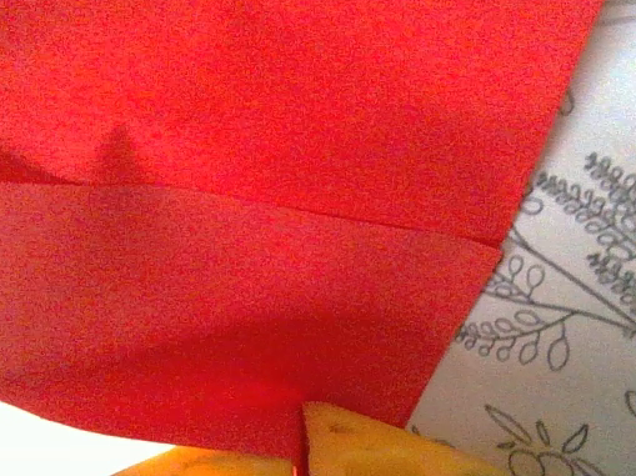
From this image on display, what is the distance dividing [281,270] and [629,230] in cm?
5.2

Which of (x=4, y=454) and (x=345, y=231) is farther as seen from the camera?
(x=4, y=454)

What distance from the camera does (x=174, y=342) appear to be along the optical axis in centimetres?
8.8

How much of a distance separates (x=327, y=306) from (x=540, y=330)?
0.110 ft

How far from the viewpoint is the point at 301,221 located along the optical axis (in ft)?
0.278

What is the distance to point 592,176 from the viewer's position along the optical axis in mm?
71

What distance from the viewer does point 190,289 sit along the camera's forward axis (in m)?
0.087

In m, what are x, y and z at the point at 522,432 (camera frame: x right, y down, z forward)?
(0.031, 0.030, 0.075)

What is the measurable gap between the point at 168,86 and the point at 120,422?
2.42 inches

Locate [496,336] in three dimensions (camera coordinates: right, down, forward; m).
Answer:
(0.028, 0.015, 0.078)

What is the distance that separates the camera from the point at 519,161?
7.5 centimetres

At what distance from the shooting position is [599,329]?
0.230 feet

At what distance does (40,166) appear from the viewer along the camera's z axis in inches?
3.61

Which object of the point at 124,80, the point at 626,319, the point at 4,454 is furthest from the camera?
the point at 4,454

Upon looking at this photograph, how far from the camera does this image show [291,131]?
86 millimetres

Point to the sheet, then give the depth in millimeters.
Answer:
(240, 103), 87 millimeters

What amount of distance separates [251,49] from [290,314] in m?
0.047

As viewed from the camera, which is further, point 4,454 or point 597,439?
point 4,454
